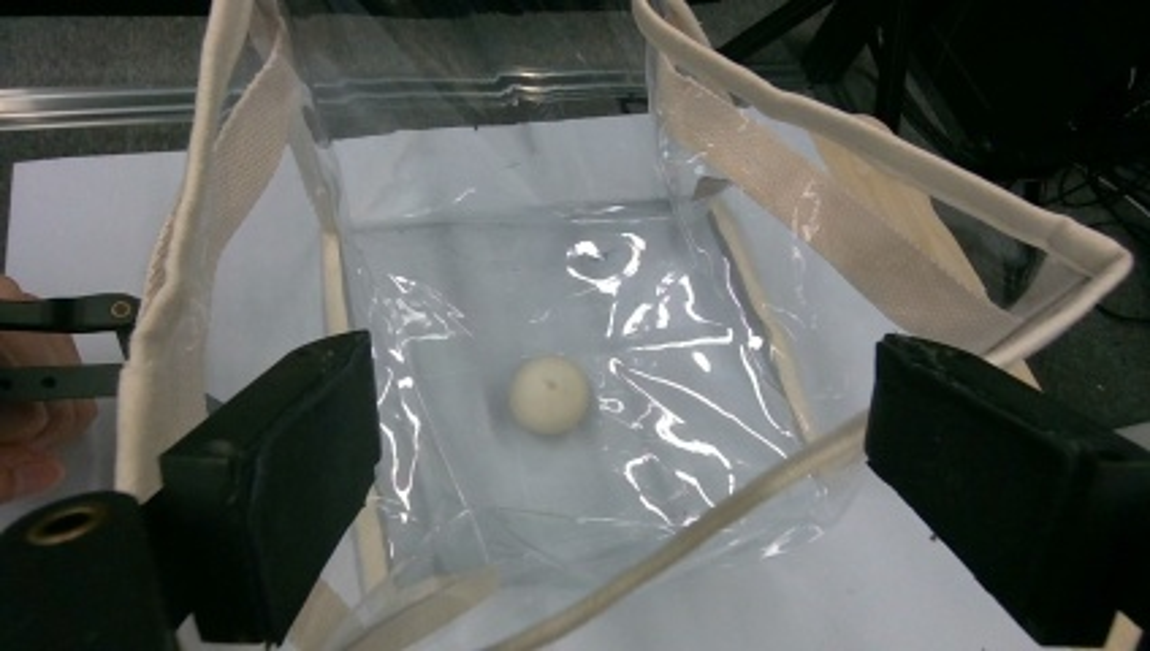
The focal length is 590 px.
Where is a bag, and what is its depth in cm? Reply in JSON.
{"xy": [687, 250], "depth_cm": 37.2}
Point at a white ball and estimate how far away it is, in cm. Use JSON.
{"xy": [549, 383], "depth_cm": 31.3}
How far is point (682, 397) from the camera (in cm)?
33.1
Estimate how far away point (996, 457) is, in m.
0.068
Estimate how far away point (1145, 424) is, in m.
1.088
